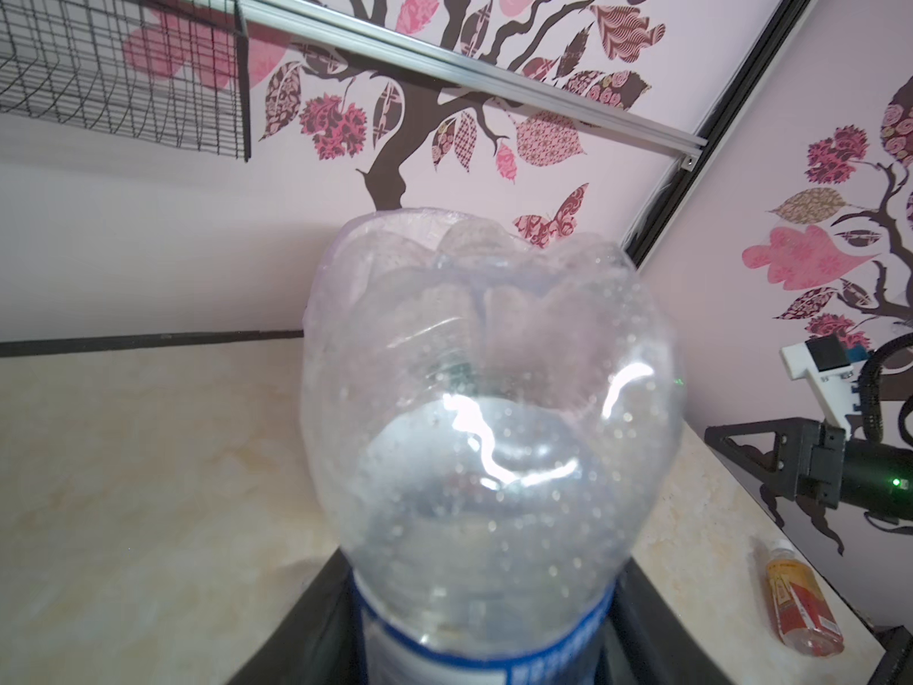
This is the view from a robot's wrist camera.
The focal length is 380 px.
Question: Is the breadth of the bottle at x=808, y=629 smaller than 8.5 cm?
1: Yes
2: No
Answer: 1

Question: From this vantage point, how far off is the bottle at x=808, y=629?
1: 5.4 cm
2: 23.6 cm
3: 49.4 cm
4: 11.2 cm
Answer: 3

